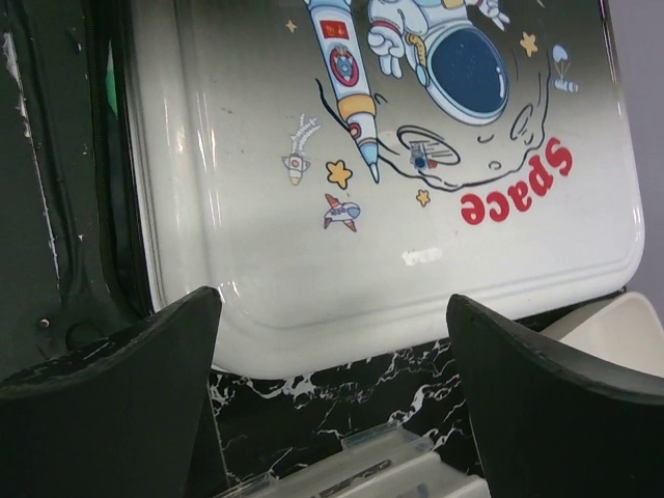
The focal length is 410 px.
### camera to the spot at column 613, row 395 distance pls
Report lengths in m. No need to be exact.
Approximately 0.06 m.

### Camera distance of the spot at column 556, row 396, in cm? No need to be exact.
Approximately 8 cm.

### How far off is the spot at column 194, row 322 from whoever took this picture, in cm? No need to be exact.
Approximately 13 cm.

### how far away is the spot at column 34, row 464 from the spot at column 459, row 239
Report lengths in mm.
Approximately 234 mm.

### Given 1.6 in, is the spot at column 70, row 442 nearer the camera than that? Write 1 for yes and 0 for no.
0

